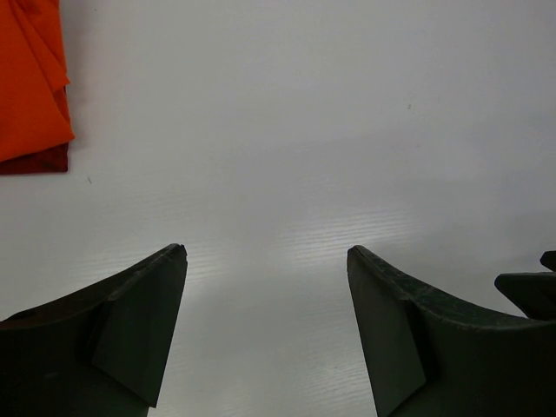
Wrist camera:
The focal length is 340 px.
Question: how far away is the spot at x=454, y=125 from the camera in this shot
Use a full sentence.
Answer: The estimated depth of the spot at x=454, y=125 from the camera is 41.5 centimetres.

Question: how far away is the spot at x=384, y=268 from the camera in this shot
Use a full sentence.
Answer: The estimated depth of the spot at x=384, y=268 from the camera is 11.1 centimetres.

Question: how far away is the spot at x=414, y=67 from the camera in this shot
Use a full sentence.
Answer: The estimated depth of the spot at x=414, y=67 from the camera is 42.2 centimetres.

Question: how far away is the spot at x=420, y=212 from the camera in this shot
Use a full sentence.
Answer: The estimated depth of the spot at x=420, y=212 from the camera is 38.3 centimetres.

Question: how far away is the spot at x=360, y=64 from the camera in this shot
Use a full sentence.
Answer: The estimated depth of the spot at x=360, y=64 from the camera is 40.9 centimetres.

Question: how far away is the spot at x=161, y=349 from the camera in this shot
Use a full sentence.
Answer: The estimated depth of the spot at x=161, y=349 from the camera is 11.9 centimetres.

